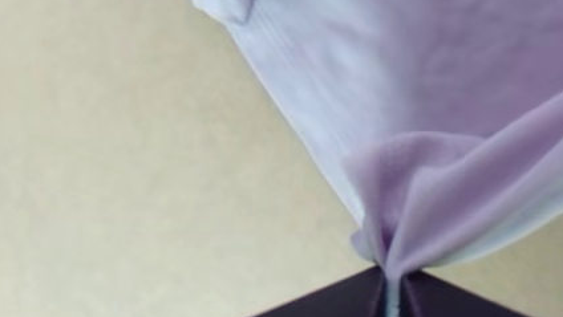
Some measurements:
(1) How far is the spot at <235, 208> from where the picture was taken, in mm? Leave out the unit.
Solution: 216
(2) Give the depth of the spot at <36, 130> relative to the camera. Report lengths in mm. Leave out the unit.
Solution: 233
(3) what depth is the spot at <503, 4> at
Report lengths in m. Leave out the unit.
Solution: 0.184
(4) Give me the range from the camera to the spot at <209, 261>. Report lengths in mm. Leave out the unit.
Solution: 221
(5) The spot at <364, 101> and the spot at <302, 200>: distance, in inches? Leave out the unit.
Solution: 2.1
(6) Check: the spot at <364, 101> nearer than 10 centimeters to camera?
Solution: No
